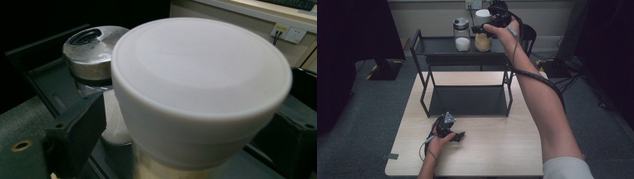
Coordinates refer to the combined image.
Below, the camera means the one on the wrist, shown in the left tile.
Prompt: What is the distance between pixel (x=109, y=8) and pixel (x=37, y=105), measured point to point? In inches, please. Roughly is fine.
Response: Around 43 in, point to point.

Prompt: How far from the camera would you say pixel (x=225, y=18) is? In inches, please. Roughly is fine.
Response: Around 92 in.

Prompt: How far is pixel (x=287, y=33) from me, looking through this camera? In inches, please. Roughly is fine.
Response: Approximately 81 in.

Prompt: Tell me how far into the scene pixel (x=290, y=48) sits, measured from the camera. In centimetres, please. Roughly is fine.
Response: 212 cm, roughly.

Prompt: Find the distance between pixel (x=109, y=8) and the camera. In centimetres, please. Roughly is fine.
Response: The camera is 156 cm from pixel (x=109, y=8).

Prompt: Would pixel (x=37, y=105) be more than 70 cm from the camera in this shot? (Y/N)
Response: Y

